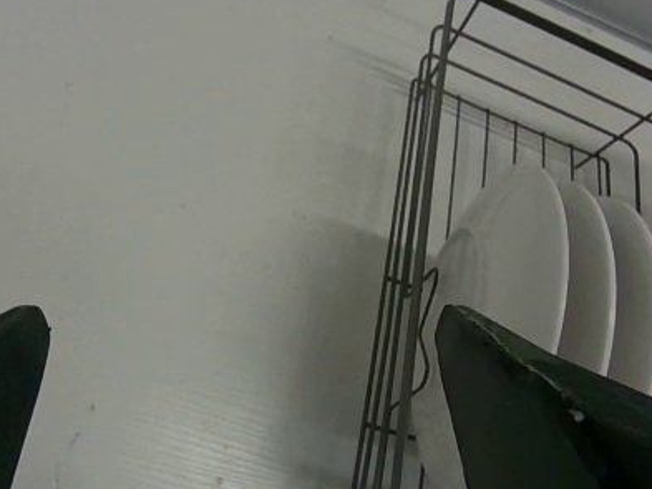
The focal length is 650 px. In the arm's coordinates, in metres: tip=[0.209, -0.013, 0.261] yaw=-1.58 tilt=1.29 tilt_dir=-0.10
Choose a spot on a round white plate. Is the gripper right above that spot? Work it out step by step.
Round white plate: at (503, 257)
Going straight down, the gripper lands at: (117, 438)
Gap right in the picture ≈ 0.173 m
Gap up in the picture ≈ 0.081 m
Picture right, in the arm's axes = (cos(yaw), sin(yaw)) = (cos(-1.58), sin(-1.58)) = (-0.009, -1.000)
Picture up, in the arm's axes = (-sin(yaw), cos(yaw)) = (1.000, -0.009)
Move = gap right × picture right + gap up × picture up = 0.173 × (-0.009, -1.000) + 0.081 × (1.000, -0.009) = (0.079, -0.174) m
New position = tip + move = (0.209, -0.013) + (0.079, -0.174) = (0.288, -0.187) m
Length of the move = √(0.079² + (-0.174)²) = 0.191 m
Lined up (within 0.02 m)? 0.191 ≥ 0.02, so no
